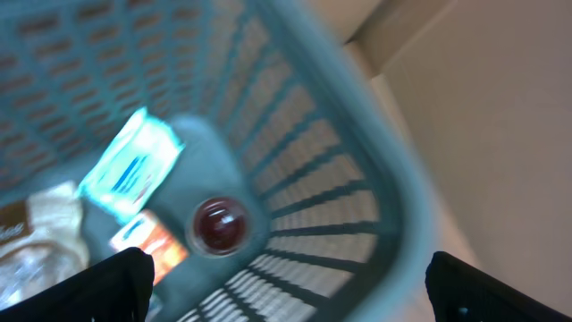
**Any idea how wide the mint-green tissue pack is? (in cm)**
7.0

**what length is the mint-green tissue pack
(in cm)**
12.3

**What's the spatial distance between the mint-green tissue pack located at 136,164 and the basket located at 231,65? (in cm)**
16.6

